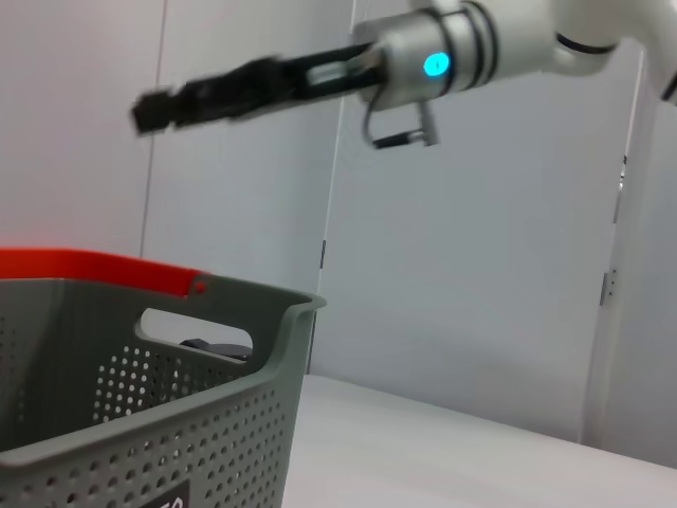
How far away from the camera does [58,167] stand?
0.524 metres

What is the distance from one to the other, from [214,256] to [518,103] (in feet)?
1.451

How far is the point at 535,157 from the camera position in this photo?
84.0 cm

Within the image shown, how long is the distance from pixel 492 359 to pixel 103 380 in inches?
21.11

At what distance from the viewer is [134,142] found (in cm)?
59.2

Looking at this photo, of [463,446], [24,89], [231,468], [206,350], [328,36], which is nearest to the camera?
[231,468]

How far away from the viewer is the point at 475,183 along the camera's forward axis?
0.873 m

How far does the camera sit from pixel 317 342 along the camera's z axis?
98.0 cm

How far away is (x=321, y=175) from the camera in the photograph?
0.920 metres

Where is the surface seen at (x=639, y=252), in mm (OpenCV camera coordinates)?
(392, -8, 829)

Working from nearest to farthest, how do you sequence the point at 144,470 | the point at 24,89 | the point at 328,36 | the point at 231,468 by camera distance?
the point at 144,470 < the point at 231,468 < the point at 24,89 < the point at 328,36

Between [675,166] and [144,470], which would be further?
[675,166]

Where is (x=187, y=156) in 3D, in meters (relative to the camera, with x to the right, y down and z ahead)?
(-0.147, -0.104, 0.659)

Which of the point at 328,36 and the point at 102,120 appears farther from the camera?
the point at 328,36

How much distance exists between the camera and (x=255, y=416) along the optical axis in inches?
14.71

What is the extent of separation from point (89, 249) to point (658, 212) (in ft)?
2.208

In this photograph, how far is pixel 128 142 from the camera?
585mm

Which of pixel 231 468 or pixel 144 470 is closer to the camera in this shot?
pixel 144 470

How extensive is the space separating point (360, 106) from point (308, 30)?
0.487ft

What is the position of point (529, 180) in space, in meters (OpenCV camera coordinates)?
(0.258, -0.102, 0.845)

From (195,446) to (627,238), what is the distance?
0.677 m

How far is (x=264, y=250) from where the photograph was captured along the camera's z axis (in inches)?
32.36

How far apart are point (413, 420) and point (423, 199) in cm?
30.1
